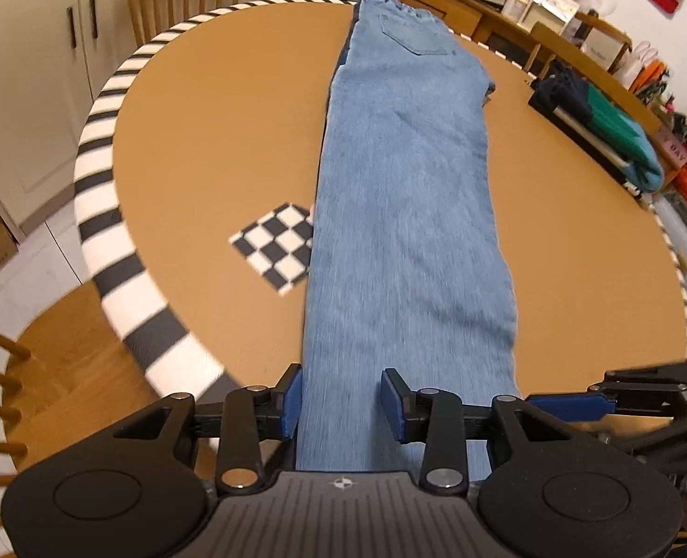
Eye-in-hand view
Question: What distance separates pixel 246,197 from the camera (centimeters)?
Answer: Approximately 21.8 centimeters

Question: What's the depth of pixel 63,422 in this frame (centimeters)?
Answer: Approximately 33.1 centimeters

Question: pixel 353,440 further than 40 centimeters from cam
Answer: No

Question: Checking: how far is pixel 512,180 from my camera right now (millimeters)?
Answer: Approximately 324 millimeters

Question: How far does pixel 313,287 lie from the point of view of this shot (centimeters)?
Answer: Approximately 19.0 centimeters

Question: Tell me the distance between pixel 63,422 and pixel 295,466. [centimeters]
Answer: Approximately 41.9 centimeters

